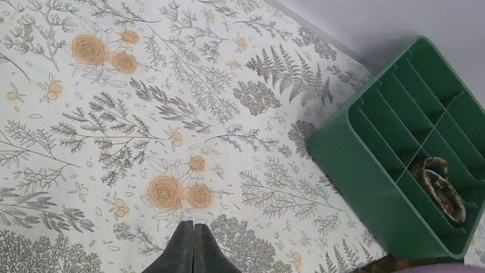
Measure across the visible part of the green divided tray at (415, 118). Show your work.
Actual span ≈ 23.5 cm
Opposite edges: (363, 88), (474, 230)
Span in pixels = sqrt((474 - 363)^2 + (230 - 88)^2) = 180 px
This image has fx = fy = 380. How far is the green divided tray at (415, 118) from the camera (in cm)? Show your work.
Depth = focal length * actual span / span in pixels = 380 * 23.5 / 180 = 49.6 cm
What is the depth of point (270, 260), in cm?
43.4
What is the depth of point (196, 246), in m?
0.118
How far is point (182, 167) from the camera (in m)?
0.422
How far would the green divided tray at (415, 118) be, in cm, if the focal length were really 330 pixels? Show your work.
Depth = focal length * actual span / span in pixels = 330 * 23.5 / 180 = 43.1 cm
